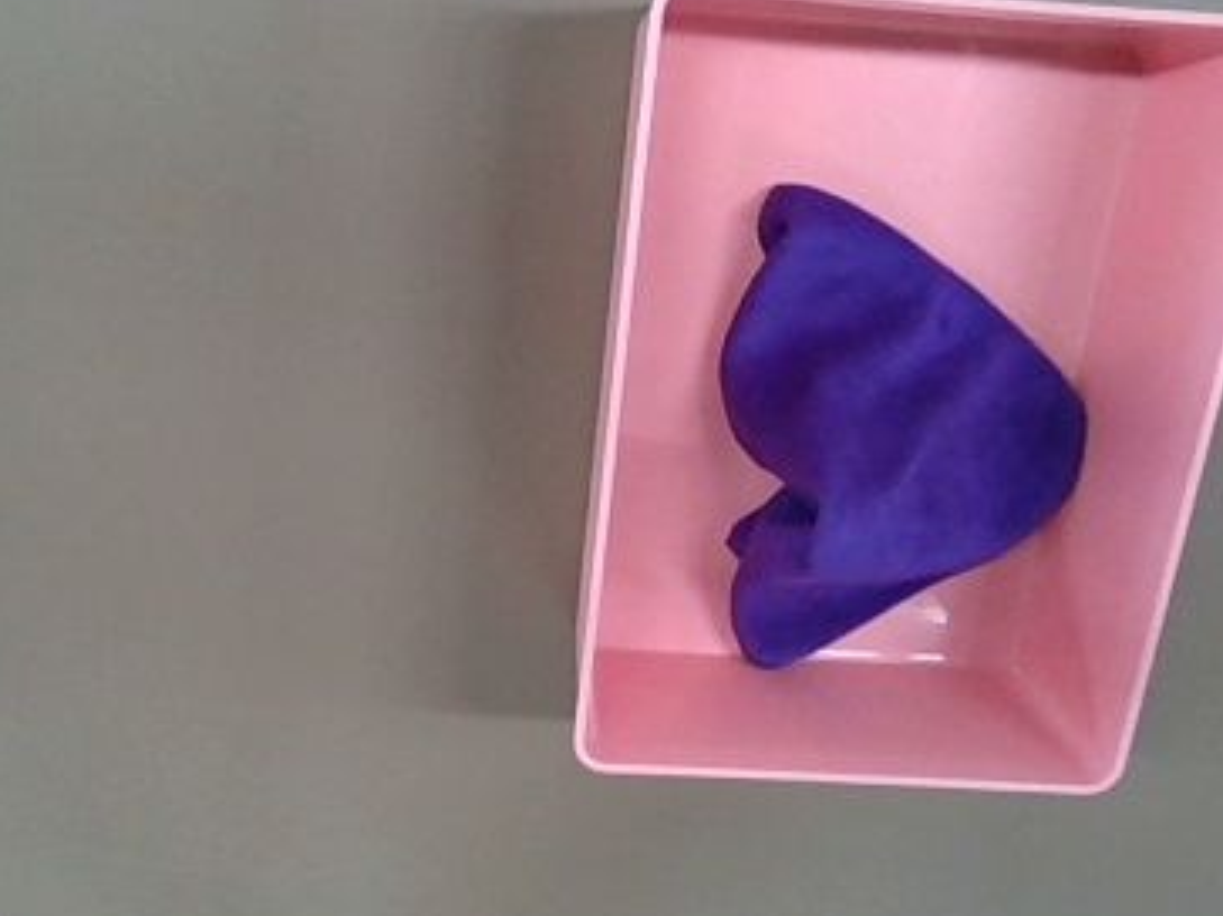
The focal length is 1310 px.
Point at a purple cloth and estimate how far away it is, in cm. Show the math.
Location: (914, 422)
Edge pixels: (734, 427), (1084, 412)
Span in pixels = sqrt((1084 - 734)**2 + (427 - 412)**2) = 350 px
True span ~ 15.9 cm
Distance = focal length * true span / span in pixels = 1310 * 15.9 / 350 = 59.5 cm
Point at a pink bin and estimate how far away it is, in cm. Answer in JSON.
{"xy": [1079, 153], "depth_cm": 57.1}
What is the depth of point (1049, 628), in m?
0.62
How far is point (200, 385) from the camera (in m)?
0.60
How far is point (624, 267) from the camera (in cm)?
49.3
